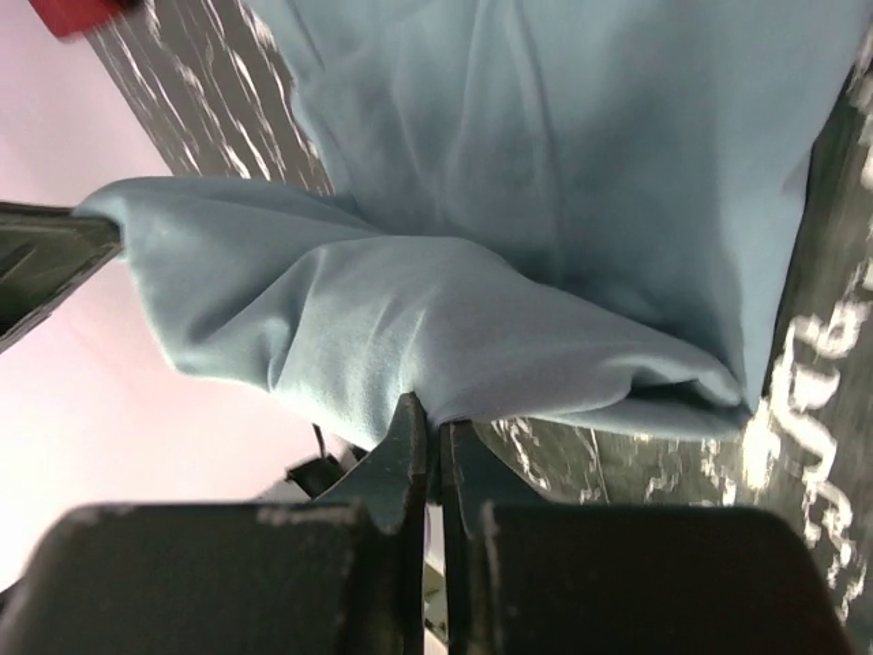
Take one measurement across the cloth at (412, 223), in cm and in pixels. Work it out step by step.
True size ≈ 27.4 cm
Edges: (120, 223), (798, 223)
Apparent size = 798 − 120 = 678 px
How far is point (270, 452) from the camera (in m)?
0.939
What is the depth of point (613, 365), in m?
0.176
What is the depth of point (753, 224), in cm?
19.5
